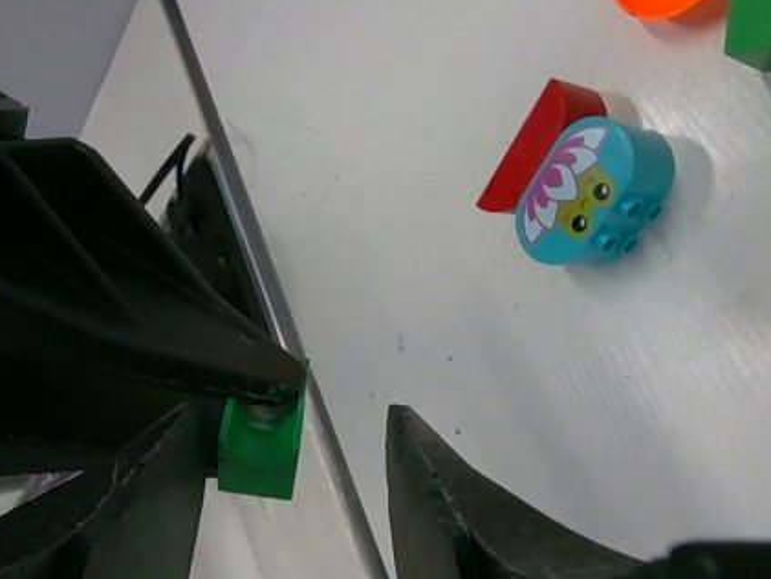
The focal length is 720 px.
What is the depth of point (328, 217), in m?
0.464
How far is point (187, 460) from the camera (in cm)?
12.4
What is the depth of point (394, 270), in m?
0.418
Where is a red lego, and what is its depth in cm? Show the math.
Position in the image: (564, 103)
Opposite edges: (509, 211), (582, 88)
Size in pixels = √((582 − 509)² + (211 − 88)²) = 143 px
Actual size ≈ 5.8 cm
Depth = focal length × actual size ÷ size in pixels = 720 × 5.8 ÷ 143 = 29.2 cm
